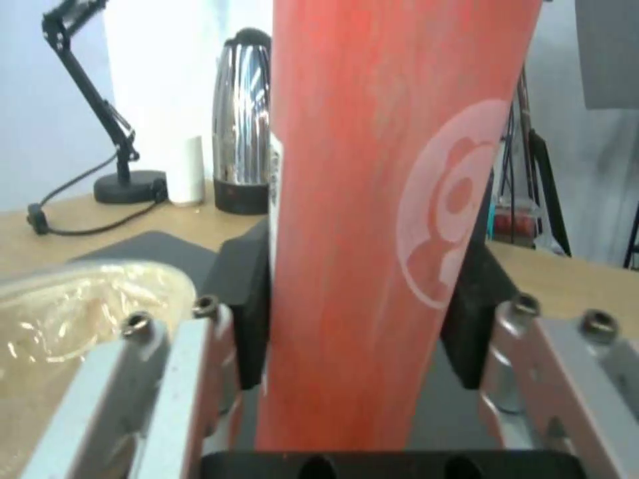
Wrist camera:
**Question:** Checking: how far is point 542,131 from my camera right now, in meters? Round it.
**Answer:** 2.29 m

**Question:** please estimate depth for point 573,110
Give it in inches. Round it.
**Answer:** 85 in

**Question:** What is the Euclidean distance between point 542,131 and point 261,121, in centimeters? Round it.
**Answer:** 246 cm

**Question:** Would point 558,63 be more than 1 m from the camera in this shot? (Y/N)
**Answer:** Y

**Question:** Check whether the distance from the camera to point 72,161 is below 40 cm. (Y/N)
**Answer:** N

